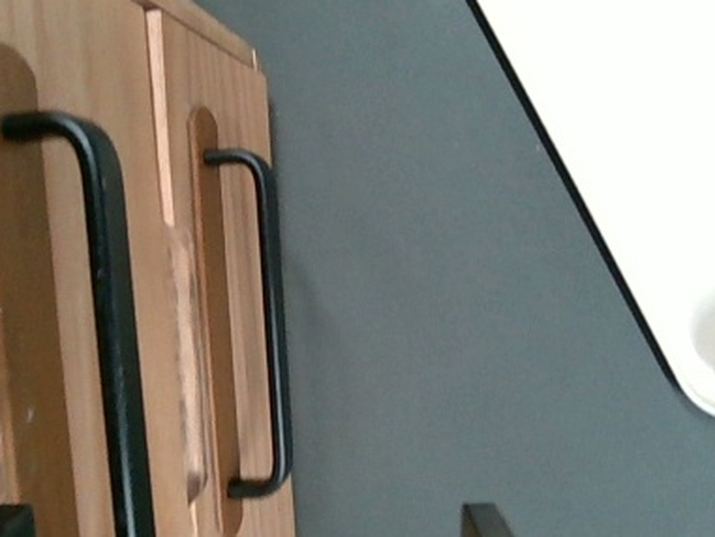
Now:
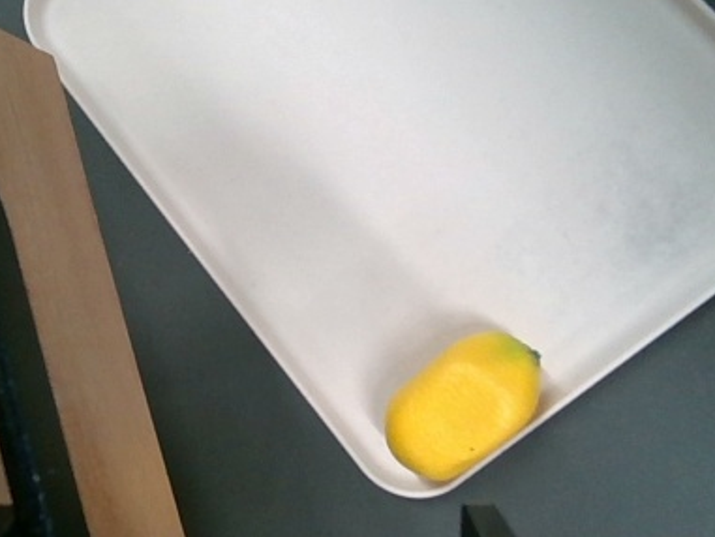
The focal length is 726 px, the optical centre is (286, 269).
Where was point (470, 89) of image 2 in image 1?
out of view
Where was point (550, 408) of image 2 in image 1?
out of view
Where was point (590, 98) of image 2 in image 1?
out of view
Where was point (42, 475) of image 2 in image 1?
moved
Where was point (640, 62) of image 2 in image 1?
out of view
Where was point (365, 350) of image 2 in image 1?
[703, 279]
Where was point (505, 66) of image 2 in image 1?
out of view
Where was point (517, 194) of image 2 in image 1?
out of view
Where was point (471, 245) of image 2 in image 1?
out of view
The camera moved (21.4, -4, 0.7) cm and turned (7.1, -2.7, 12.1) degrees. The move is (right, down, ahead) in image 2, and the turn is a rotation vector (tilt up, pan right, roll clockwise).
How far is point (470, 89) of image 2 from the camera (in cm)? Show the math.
Same point in image 1: out of view, so can't triangulate
Depth by eye ≈ 36.9 cm
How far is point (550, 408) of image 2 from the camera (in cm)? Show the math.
Same point in image 1: out of view, so can't triangulate
Depth by eye ≈ 35.1 cm
